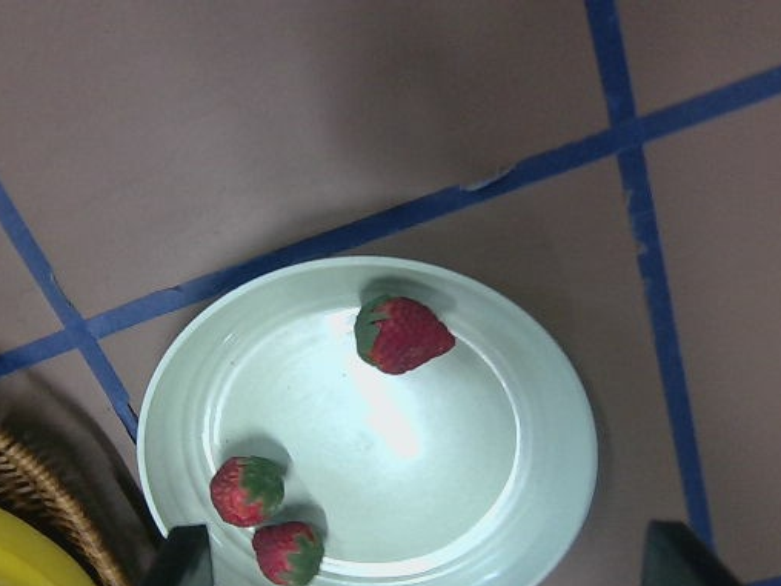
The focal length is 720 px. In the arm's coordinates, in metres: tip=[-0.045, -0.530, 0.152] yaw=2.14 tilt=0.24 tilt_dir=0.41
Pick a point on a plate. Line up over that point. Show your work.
Plate: pixel (471, 460)
Going straight down, the gripper lands at: (421, 325)
Error right in the picture ≈ 0.023 m
Error up in the picture ≈ -0.075 m
Picture right, in the arm's axes = (cos(yaw), sin(yaw)) = (cos(2.14), sin(2.14)) = (-0.539, 0.842)
Picture up, in the arm's axes = (-sin(yaw), cos(yaw)) = (-0.842, -0.539)
Move = error right × picture right + error up × picture up = 0.023 × (-0.539, 0.842) + (-0.075) × (-0.842, -0.539) = (0.051, 0.060) m
Goal = tip + move = (-0.045, -0.530) + (0.051, 0.060) = (0.006, -0.470) m
Distance to move = √(0.051² + 0.060²) = 0.079 m
Already lined up (within 0.02 m)? 0.079 ≥ 0.02, so no
